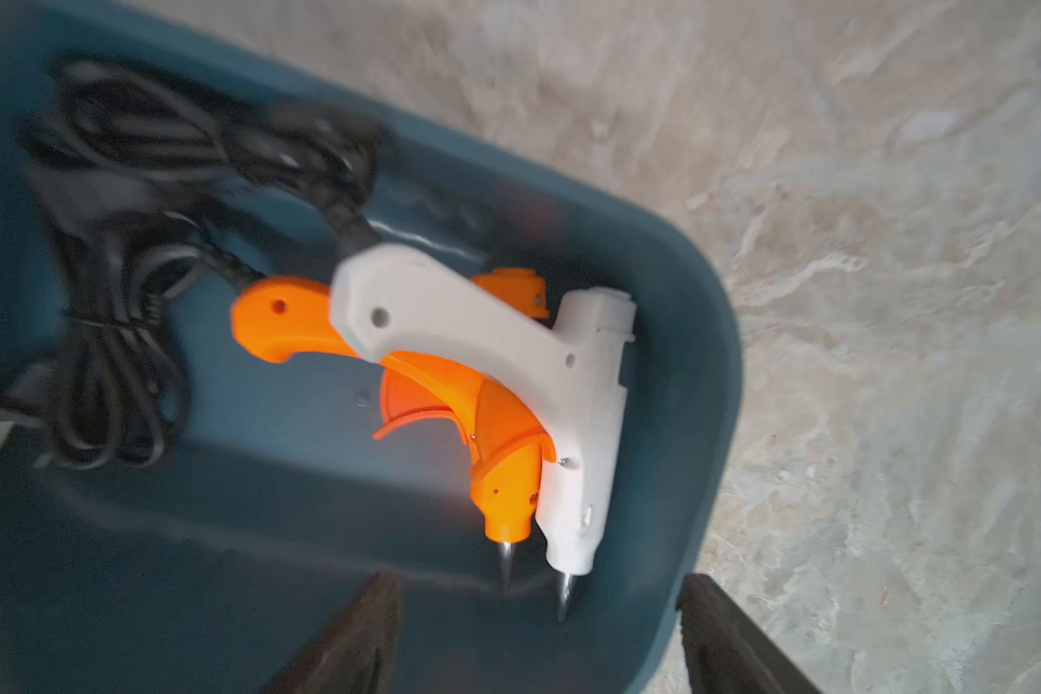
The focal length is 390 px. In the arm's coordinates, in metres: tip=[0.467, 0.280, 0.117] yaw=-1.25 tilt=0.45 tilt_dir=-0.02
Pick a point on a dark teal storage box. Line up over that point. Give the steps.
Dark teal storage box: pixel (175, 572)
Spot straight below the gripper: (517, 501)
Offset right in the picture ≈ -0.132 m
Offset up in the picture ≈ -0.028 m
Picture right, in the arm's axes = (cos(yaw), sin(yaw)) = (cos(-1.25), sin(-1.25)) = (0.315, -0.949)
Picture up, in the arm's axes = (-sin(yaw), cos(yaw)) = (0.949, 0.315)
Move = offset right × picture right + offset up × picture up = -0.132 × (0.315, -0.949) + (-0.028) × (0.949, 0.315) = (-0.068, 0.116) m
Target = tip + move = (0.467, 0.280) + (-0.068, 0.116) = (0.399, 0.396) m
Distance to move = √((-0.068)² + 0.116²) = 0.134 m
Lined up to begin with (within 0.02 m)? 0.134 ≥ 0.02, so no
